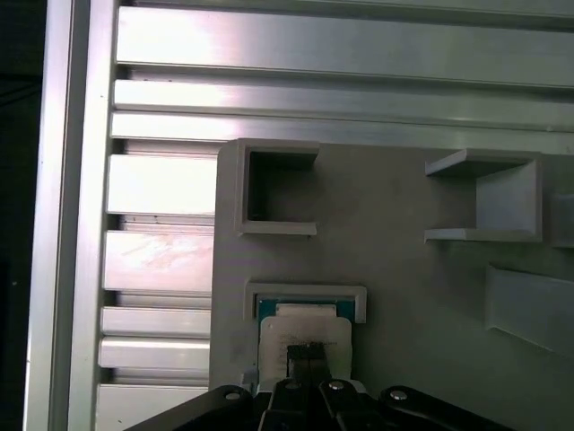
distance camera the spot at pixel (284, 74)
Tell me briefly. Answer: About 192 millimeters from the camera.
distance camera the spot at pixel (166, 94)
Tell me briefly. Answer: About 190 millimeters from the camera.
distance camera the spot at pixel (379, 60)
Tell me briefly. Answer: About 193 millimeters from the camera.
